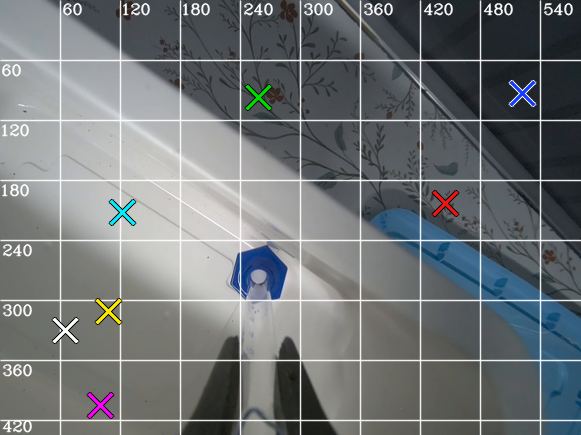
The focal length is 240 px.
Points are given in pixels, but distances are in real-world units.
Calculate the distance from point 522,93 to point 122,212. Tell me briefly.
38.7cm or so.

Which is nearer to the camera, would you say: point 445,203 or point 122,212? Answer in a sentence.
The closer one is point 122,212.

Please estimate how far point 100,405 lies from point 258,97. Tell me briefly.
About 29.2cm apart.

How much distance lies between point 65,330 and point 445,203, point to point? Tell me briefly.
37.5cm or so.

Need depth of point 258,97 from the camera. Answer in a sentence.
It's 22.4cm away.

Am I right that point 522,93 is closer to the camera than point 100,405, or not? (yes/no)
no

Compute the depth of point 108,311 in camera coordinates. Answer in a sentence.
The camera is 19.3cm from point 108,311.

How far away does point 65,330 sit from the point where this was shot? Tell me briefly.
Somewhere near 18.5cm.

